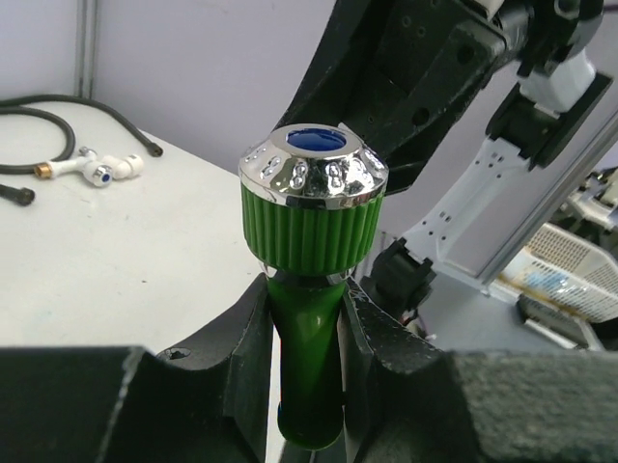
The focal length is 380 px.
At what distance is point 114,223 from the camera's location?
57.1 centimetres

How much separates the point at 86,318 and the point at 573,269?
3.316 feet

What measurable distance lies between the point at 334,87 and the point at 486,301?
28.71 inches

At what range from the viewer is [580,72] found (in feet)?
1.345

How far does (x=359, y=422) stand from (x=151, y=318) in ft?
1.455

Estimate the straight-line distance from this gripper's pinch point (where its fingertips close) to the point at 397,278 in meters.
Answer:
0.399

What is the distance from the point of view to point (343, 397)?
11.8 cm

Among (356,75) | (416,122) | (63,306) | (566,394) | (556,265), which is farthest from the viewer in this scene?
(556,265)

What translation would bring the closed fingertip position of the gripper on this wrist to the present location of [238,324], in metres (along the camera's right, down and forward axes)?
(-0.016, 0.004, -0.056)

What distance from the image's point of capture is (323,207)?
96mm

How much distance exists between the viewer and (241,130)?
0.831 metres

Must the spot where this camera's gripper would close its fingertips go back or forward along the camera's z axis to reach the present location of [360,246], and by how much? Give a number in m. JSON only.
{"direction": "back", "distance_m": 0.039}

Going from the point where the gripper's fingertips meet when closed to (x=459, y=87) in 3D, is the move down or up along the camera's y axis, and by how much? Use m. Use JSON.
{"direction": "up", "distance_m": 0.087}

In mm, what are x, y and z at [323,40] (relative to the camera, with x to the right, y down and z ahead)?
(6, -107, 203)

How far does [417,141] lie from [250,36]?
2.132 ft

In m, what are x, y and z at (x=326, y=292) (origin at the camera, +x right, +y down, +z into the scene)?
(0.005, 0.017, 0.116)

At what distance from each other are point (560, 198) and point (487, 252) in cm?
18.2

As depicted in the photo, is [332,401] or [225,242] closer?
[332,401]

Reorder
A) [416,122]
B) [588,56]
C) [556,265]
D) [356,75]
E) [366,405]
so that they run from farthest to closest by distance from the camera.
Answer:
[556,265] > [588,56] > [356,75] > [416,122] > [366,405]

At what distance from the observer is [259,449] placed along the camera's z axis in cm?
9.2

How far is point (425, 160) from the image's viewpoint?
0.223 meters

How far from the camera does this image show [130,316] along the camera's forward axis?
0.457 metres

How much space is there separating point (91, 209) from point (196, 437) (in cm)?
61.7

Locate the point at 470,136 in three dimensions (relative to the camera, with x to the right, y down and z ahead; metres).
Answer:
(0.313, -0.198, 0.739)

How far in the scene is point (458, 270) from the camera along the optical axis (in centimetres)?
86.2

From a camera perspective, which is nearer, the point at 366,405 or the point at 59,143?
the point at 366,405

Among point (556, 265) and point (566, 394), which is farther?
point (556, 265)
